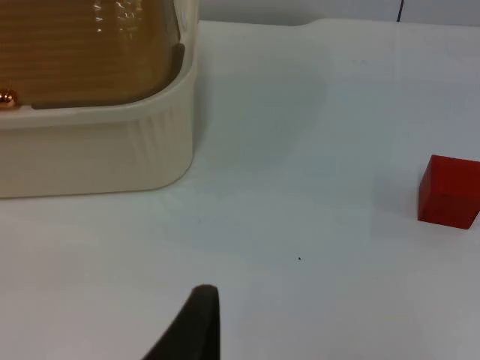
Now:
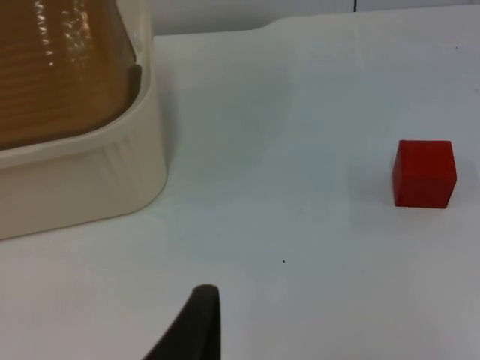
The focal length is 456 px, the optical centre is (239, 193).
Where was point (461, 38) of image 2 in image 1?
out of view
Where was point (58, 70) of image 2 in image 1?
[105, 37]
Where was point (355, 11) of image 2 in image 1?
[399, 21]
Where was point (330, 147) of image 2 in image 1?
[358, 152]
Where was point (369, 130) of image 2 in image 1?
[400, 141]
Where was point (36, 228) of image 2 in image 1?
[58, 192]
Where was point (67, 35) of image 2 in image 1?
[118, 4]
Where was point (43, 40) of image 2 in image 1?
[94, 6]
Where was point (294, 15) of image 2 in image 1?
[338, 17]
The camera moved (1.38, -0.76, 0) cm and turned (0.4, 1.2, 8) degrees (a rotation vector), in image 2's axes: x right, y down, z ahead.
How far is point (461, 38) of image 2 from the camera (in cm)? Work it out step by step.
Match in image 1: out of view, so can't triangulate
Depth ≈ 64.1 cm
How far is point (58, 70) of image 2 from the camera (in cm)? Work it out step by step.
Match in image 1: (105, 37)
Lens distortion: small
Corrected for the turn = (105, 37) rotated by (-0.4, -1.2, -8) degrees = (75, 60)
Parallax in x = 75 − 58 = 17 px
Pixels from centre = 75 − 239 = -164 px
Depth = (focal length × move right − pixels from centre × move ahead) / parallax = (456 × 1.38 − (-164) × 0) / 17 = (629.28 − 0) / 17 = 629.28 / 17 = 37.0 cm
